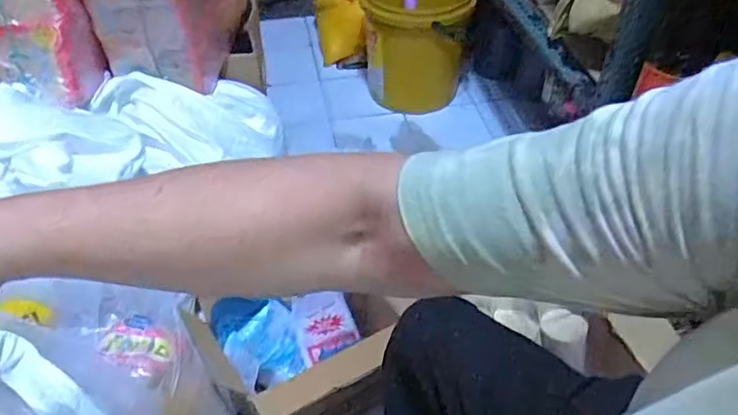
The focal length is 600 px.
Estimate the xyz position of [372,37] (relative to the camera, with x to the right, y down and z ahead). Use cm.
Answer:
(0.7, -40.8, 143.7)

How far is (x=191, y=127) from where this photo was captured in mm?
1091

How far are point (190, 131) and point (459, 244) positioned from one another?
90.1cm

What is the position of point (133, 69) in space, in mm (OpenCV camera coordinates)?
(-433, -254, 1098)

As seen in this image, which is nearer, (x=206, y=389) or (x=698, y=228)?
(x=698, y=228)

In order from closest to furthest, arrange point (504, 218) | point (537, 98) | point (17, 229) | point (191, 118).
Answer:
point (504, 218)
point (17, 229)
point (191, 118)
point (537, 98)

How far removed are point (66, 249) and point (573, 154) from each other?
0.798 ft

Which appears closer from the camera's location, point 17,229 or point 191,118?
point 17,229

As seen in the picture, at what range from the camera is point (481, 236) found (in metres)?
0.271

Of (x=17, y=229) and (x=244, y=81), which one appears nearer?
(x=17, y=229)

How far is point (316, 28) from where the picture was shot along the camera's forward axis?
195.5 centimetres

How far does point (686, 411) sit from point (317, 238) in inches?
7.13

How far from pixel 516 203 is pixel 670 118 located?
0.222 feet

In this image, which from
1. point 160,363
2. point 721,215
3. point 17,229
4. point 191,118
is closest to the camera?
point 721,215

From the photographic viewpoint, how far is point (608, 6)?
0.924 metres

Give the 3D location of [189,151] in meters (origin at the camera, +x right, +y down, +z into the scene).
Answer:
(-0.324, -0.101, 1.079)

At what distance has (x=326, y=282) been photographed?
13.12 inches

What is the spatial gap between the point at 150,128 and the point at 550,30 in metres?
0.761

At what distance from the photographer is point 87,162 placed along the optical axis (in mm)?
823

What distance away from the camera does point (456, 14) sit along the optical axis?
4.613ft

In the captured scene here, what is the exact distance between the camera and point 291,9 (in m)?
2.066

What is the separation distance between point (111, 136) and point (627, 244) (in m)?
0.796

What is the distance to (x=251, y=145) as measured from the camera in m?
1.147
